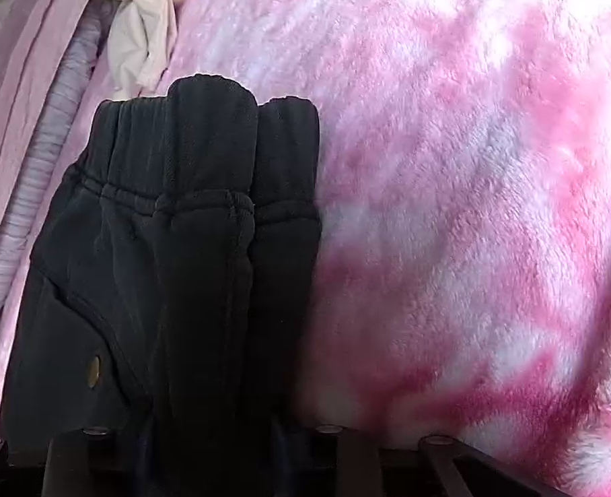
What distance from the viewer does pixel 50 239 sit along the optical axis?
24.4 centimetres

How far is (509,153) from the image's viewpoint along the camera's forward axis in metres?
0.119

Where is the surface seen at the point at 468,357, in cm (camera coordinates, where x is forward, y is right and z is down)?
(11.0, 3.9, 2.4)

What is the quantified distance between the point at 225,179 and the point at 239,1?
0.245 metres

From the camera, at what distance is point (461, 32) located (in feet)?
0.469

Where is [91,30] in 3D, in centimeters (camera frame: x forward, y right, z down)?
(76.4, -35.9, -39.5)

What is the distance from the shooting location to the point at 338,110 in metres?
0.182

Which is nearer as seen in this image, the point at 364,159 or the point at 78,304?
the point at 364,159

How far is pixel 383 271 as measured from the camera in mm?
138

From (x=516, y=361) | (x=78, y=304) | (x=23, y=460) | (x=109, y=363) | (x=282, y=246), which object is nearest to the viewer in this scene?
(x=23, y=460)

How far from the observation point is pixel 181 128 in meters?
0.144

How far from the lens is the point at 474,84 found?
0.134 m

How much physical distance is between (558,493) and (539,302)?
44 millimetres

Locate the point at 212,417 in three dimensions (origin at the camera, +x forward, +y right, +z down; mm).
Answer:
(119, -23, 43)

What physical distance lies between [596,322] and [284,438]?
71mm

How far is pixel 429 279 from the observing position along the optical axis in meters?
0.126

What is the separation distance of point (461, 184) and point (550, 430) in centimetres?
6.6

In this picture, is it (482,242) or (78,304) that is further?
(78,304)

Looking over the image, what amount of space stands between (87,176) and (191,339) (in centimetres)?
15.0

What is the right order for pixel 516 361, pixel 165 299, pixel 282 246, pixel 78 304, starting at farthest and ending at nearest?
pixel 78 304, pixel 282 246, pixel 165 299, pixel 516 361

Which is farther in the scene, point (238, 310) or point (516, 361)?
point (238, 310)

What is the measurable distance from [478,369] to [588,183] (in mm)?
49

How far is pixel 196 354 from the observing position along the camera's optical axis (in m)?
0.120
